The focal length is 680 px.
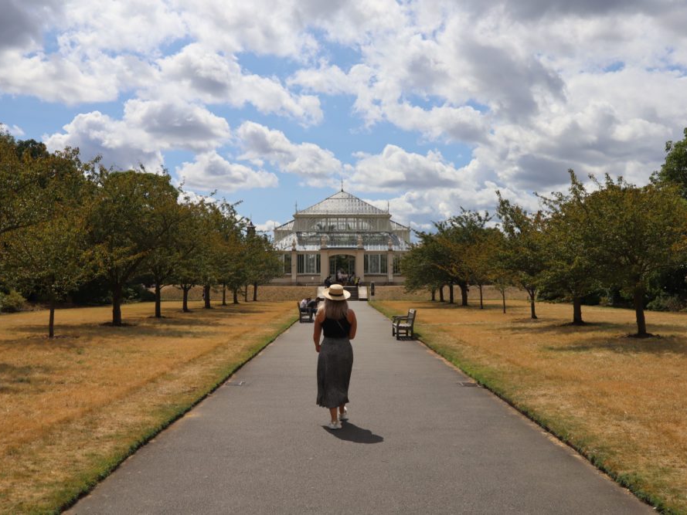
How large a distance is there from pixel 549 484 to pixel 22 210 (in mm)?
14165

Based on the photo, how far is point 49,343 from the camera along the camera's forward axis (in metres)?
19.4

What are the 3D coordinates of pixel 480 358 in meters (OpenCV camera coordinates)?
(3.08, 2.28, 15.29)

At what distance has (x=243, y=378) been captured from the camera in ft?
40.7

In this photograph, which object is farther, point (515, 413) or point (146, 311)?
point (146, 311)

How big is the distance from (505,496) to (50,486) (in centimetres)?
380

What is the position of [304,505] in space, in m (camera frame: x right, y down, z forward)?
(-0.31, 1.94, 5.31)

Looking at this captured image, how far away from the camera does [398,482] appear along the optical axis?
5911 mm

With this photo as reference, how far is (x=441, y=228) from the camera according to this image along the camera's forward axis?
45.6 m

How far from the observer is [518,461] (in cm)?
667

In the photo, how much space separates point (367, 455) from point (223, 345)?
40.1ft

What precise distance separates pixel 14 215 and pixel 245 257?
92.9ft

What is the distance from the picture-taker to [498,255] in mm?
26104

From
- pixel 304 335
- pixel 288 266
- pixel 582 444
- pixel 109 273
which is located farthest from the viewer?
pixel 288 266

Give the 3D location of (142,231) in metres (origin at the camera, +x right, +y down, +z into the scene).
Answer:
(-7.88, -1.03, 26.64)

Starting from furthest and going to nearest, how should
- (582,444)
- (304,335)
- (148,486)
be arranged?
(304,335) > (582,444) > (148,486)

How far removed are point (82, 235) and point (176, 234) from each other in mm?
4567

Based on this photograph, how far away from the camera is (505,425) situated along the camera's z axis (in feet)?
27.5

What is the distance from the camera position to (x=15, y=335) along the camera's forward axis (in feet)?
73.4

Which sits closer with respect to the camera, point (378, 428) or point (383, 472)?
point (383, 472)

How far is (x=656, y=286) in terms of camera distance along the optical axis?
39375 millimetres

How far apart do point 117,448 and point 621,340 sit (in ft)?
52.4

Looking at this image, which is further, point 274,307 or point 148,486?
point 274,307
